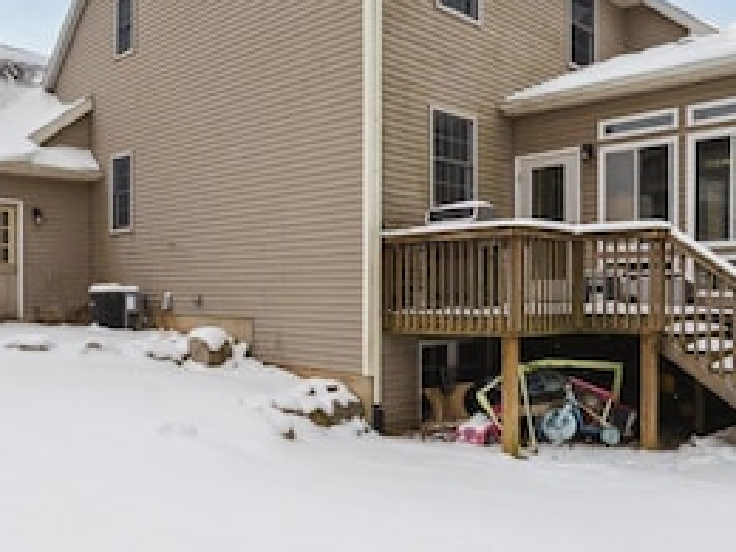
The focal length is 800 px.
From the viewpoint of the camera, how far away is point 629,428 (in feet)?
28.8

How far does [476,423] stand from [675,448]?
82.0 inches

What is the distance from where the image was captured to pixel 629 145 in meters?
10.5

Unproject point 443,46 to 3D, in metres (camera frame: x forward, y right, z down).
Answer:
(10.36, 0.95, -2.89)

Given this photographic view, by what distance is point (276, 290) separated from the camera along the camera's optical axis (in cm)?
1036

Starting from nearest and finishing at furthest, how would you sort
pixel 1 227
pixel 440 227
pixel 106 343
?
pixel 440 227, pixel 106 343, pixel 1 227

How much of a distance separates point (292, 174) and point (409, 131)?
1560 mm

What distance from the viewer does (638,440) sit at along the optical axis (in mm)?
8744

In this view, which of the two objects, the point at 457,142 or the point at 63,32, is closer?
the point at 457,142

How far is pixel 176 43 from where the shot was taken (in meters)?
12.2

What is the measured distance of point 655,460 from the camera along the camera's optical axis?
300 inches

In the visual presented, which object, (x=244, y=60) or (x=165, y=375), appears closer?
(x=165, y=375)

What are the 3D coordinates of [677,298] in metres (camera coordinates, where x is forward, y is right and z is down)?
(9.05, 3.49, 0.28)

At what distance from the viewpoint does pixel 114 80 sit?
1368cm

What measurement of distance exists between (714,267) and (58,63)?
1245 centimetres

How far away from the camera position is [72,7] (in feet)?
47.7

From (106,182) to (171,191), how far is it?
7.56 ft

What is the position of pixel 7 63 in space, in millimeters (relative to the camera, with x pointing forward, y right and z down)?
(16714, -7482, -4353)

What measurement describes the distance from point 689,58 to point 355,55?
404cm

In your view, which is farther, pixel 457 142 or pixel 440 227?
pixel 457 142

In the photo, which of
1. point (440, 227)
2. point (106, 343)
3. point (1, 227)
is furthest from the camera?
point (1, 227)

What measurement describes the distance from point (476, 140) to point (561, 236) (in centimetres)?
294

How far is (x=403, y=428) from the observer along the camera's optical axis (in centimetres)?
936
